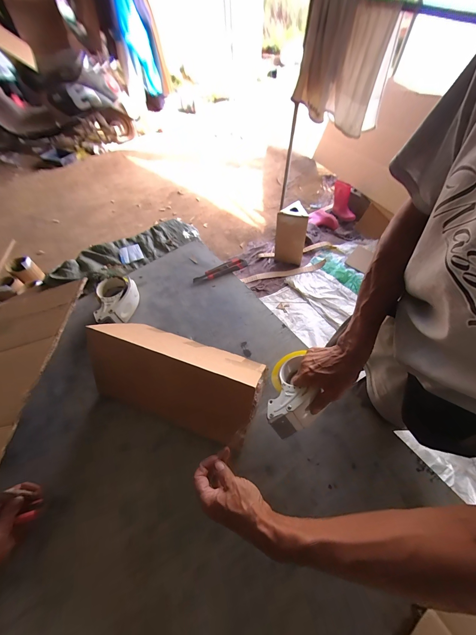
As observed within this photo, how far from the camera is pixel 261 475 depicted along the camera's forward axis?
507mm

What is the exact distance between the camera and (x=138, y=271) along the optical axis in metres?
0.792

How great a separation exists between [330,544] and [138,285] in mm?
727

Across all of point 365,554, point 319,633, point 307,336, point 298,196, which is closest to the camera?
point 365,554

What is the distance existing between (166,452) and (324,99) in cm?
136.8

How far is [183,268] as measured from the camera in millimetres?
799

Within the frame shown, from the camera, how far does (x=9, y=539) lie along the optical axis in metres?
0.417

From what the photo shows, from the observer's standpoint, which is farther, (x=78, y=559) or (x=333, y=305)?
(x=333, y=305)

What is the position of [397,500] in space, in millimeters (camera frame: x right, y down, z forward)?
(310, 357, 483)

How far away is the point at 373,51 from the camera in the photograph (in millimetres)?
819

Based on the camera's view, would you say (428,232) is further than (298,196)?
No

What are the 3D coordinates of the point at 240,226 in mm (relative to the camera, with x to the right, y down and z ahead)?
(23, -738, 2022)

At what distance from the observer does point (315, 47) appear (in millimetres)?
930

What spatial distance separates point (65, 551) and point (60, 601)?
6.7cm

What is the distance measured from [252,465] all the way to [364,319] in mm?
366

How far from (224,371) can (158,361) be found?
132 millimetres

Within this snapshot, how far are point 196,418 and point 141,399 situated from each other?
5.20 inches

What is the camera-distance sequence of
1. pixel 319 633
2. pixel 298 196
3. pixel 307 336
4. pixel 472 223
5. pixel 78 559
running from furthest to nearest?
pixel 298 196, pixel 307 336, pixel 78 559, pixel 319 633, pixel 472 223

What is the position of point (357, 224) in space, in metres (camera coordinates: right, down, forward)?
(0.871, -0.677, 1.810)

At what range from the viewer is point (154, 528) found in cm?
47.1

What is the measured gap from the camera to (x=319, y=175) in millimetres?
2183

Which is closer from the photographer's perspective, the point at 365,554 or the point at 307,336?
the point at 365,554

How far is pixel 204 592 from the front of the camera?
1.407ft
